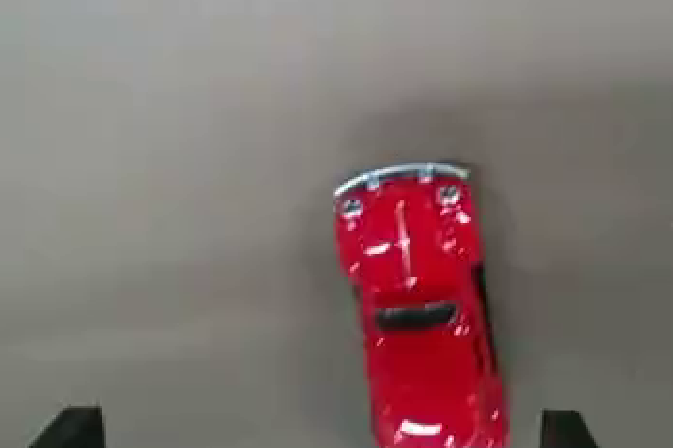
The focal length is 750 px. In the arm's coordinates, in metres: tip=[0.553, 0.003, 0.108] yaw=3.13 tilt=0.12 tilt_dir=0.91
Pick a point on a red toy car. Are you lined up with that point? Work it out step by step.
Red toy car: pixel (422, 333)
Where the gripper would land: (364, 280)
Error right in the image: about 0.018 m
Error up in the image: about -0.015 m
Image right, in the arm's axes = (cos(yaw), sin(yaw)) = (cos(3.13), sin(3.13)) = (-1.000, 0.012)
Image up, in the arm's axes = (-sin(yaw), cos(yaw)) = (-0.012, -1.000)
Move = error right * image right + error up * image up = 0.018 * (-1.000, 0.012) + (-0.015) * (-0.012, -1.000) = (-0.018, 0.015) m
New position = tip + move = (0.553, 0.003) + (-0.018, 0.015) = (0.535, 0.018) m
Length of the move = sqrt((-0.018)^2 + 0.015^2) = 0.023 m
Lined up (within 0.02 m)? 0.023 >= 0.02, so no
